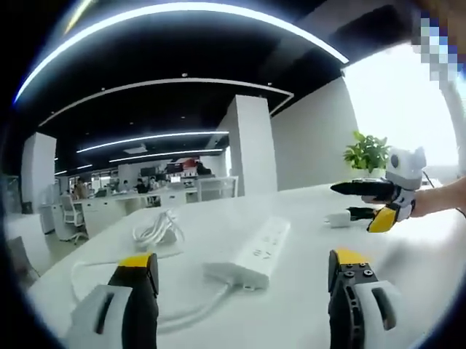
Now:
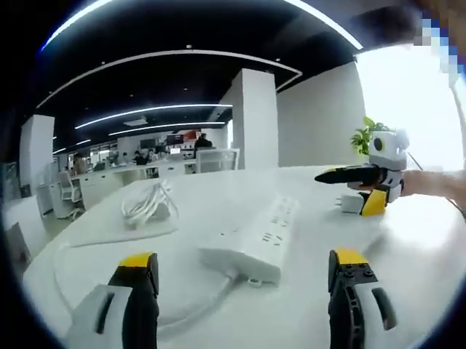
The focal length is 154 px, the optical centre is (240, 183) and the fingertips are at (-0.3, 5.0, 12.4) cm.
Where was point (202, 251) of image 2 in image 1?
[204, 266]
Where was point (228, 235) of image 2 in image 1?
[226, 252]
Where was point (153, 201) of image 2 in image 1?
[160, 227]
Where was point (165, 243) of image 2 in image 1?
[172, 262]
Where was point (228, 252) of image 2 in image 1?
[226, 264]
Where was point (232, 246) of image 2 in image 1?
[230, 260]
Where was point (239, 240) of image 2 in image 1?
[236, 255]
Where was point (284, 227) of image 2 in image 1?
[274, 244]
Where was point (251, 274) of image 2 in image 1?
[245, 282]
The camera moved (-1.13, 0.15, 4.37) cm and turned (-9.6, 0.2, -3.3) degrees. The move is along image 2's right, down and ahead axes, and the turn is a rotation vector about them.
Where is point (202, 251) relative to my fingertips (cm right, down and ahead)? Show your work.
Same point in image 1: (204, 266)
Lens distortion: too large to triangulate
Depth: about 15.1 cm
Right of the camera: about -4.1 cm
Down from the camera: about 7.4 cm
Offset = (right, down, depth) - fingertips = (-4.1, 7.4, 15.1) - (-0.3, 5.0, 12.4) = (-3.8, 2.4, 2.7) cm
If I closed now, would that point be between the fingertips? no
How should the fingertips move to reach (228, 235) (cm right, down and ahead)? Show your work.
Same point in image 1: (226, 252)
Lens distortion: too large to triangulate
Depth: about 17.0 cm
Right of the camera: about -1.4 cm
Down from the camera: about 6.0 cm
Offset = (right, down, depth) - fingertips = (-1.4, 6.0, 17.0) - (-0.3, 5.0, 12.4) = (-1.1, 1.0, 4.6) cm
If I closed now, would that point be between the fingertips? no
